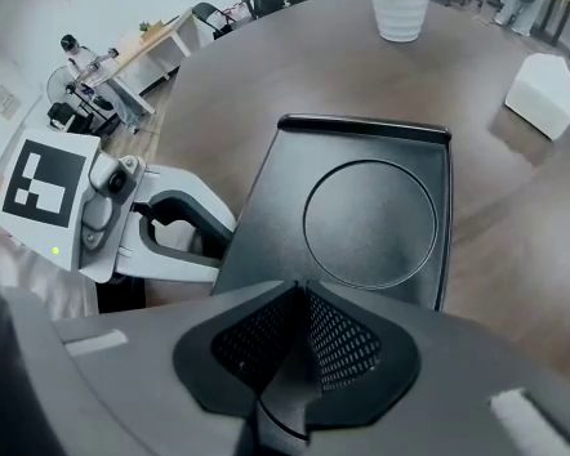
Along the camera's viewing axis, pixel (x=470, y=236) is 139 mm out.
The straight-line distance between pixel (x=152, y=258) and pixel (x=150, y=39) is 2827 mm.
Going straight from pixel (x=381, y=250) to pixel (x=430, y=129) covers 88 mm.
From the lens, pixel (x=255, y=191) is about 146 mm away.
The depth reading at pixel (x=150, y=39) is 1351 mm.
